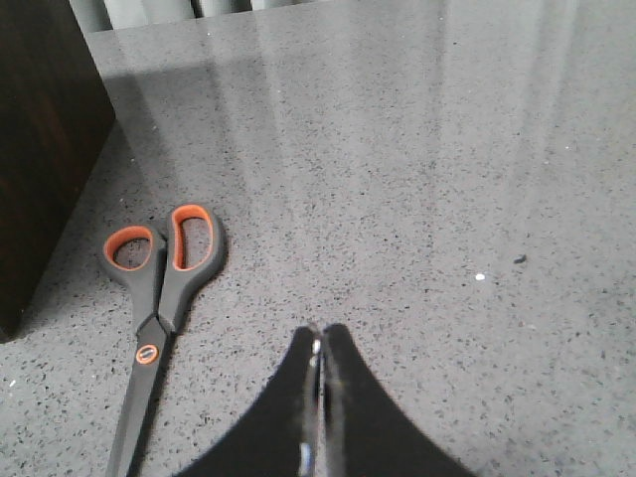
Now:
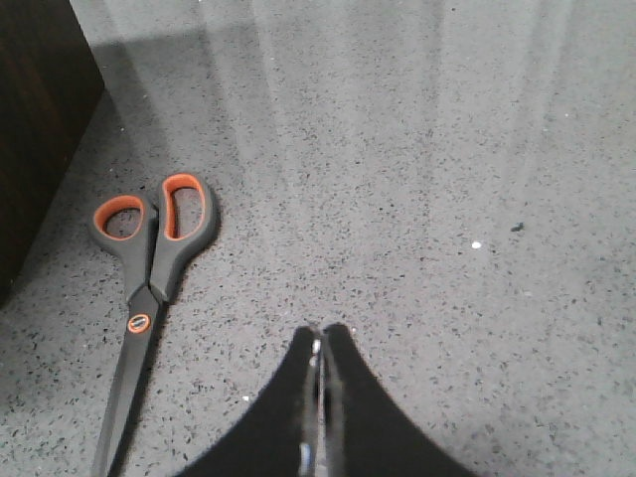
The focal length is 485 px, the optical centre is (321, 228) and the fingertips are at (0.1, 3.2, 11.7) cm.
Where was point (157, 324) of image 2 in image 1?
[164, 355]
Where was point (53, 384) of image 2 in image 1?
[61, 415]
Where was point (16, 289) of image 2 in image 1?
[26, 319]
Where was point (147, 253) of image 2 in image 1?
[156, 284]
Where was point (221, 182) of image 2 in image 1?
[228, 212]
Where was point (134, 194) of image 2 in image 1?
[143, 224]
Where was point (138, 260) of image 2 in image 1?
[147, 291]
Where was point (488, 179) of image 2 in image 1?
[490, 211]
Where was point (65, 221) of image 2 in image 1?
[75, 250]
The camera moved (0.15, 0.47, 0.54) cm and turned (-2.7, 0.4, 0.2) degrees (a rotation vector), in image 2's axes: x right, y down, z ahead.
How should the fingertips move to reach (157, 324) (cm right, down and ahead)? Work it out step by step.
In image 1: (164, 355)
Lens distortion: small
Without the rotation = (164, 355) rotated by (2.7, -0.4, -0.2) degrees = (162, 332)
Disparity in y = 332 - 324 = 8 px, too small to triangulate
Depth ~ 24.7 cm
Right of the camera = (x - centre x) * depth / focal length = (157 - 321) * 24.7 / 485 = -8.4 cm
Down from the camera = (y - centre y) * depth / focal length = (324 - 228) * 24.7 / 485 = 4.9 cm
From the fingertips = (right, down, depth) - fingertips = (-8.4, 4.9, 24.7) - (0.1, 3.2, 11.7) = (-8.5, 1.7, 13.0) cm
Between the fingers? no
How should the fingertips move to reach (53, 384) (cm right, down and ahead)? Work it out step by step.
In image 1: (61, 415)
Lens distortion: small
Without the rotation = (61, 415) rotated by (2.7, -0.4, -0.2) degrees = (62, 391)
Disparity in x = 62 - 53 = 9 px, too small to triangulate
Depth ~ 23.5 cm
Right of the camera = (x - centre x) * depth / focal length = (53 - 321) * 23.5 / 485 = -13.0 cm
Down from the camera = (y - centre y) * depth / focal length = (384 - 228) * 23.5 / 485 = 7.6 cm
From the fingertips = (right, down, depth) - fingertips = (-13.0, 7.6, 23.5) - (0.1, 3.2, 11.7) = (-13.1, 4.4, 11.8) cm
Between the fingers? no
